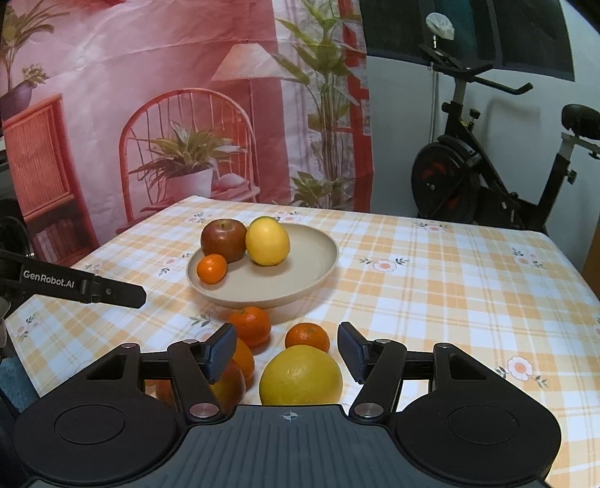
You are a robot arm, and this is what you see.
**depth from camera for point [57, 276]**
Roughly 4.7 inches from the viewpoint.

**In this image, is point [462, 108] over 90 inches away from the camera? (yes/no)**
No.

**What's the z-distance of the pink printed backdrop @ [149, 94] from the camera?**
Estimated at 23.1 inches.

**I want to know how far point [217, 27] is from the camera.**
22.6 inches from the camera.

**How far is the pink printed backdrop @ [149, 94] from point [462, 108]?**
It comes to 50.0 inches.

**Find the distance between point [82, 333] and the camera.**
Close to 11.1 inches.

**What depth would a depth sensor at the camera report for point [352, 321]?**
Around 10.8 inches.

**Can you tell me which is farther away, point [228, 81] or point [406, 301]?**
It's point [228, 81].

